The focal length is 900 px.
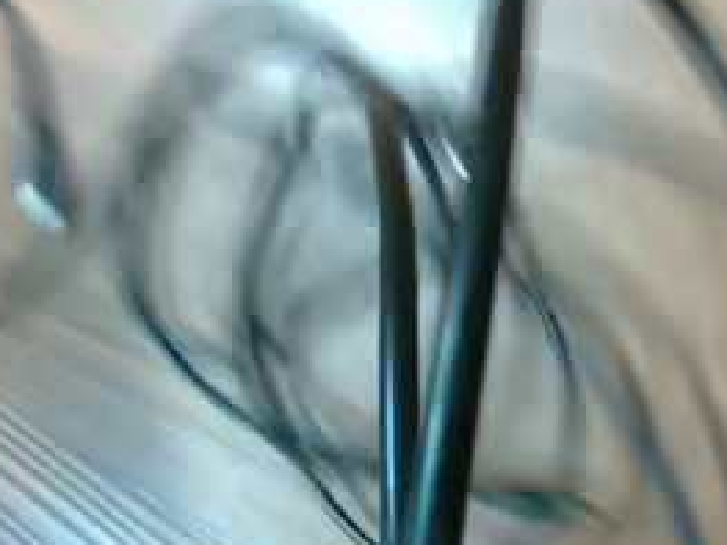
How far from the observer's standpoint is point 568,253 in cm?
21.7

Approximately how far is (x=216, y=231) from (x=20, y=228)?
0.281 feet

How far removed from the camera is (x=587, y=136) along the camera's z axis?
217 millimetres

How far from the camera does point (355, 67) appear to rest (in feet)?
0.825

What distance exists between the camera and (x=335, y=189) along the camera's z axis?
25.1 centimetres

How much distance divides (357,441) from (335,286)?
0.043 meters

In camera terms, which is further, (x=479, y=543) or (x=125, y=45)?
(x=125, y=45)

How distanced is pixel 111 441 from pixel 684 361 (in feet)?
0.580

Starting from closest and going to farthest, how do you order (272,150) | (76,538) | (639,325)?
(639,325) < (272,150) < (76,538)

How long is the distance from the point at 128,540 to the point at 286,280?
9.8 centimetres

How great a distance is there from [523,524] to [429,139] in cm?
10.1

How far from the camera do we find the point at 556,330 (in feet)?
0.713

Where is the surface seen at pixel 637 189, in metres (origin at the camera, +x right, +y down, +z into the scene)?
(0.065, -0.020, 0.210)

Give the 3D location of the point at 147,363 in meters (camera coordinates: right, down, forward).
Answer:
(-0.066, 0.028, 0.281)

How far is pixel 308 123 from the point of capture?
25.8cm

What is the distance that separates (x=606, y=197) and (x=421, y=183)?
0.049 meters

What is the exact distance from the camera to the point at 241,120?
270 mm

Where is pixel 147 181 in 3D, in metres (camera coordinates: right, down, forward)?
(-0.068, -0.029, 0.286)

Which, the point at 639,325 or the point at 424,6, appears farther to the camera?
the point at 424,6

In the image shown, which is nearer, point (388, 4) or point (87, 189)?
point (388, 4)

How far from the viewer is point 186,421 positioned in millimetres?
272

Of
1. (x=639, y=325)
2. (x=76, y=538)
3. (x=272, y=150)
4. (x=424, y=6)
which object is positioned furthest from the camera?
(x=76, y=538)

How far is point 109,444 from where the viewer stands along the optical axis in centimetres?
28.6
